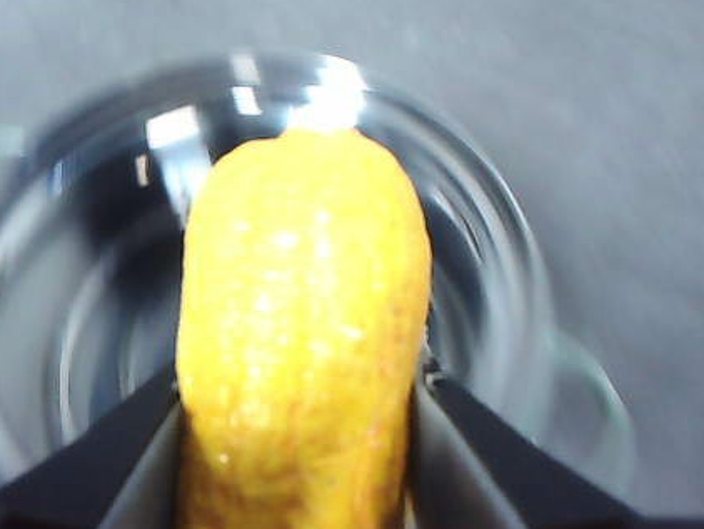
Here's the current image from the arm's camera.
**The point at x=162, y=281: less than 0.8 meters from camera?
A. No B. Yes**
B

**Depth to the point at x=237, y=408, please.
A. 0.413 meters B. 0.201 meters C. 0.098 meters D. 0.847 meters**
C

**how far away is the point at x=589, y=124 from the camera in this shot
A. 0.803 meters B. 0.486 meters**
B

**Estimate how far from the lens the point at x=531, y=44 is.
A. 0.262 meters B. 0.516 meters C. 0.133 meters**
B

